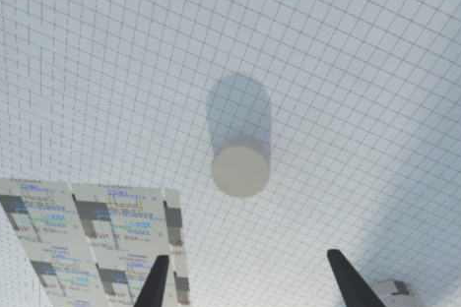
Q: If the end effector travels 3 in straight along where it's pointed, does it stop short of the sheet of paper at (102,255)? Format: JSON
A: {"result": true}
Q: Please report the left/right offset of the sheet of paper at (102,255) from the gripper. Give it in inches. Format: JSON Use signs: + is right.
A: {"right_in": -6.1}
Q: How far is the cylinder at (240,167) beyond where the jaws currently end, along the gripper axis (inches)? Format: JSON
A: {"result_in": 3.7}
Q: Is point (305,167) leftwards compared to the claw? Format: JSON
A: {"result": false}
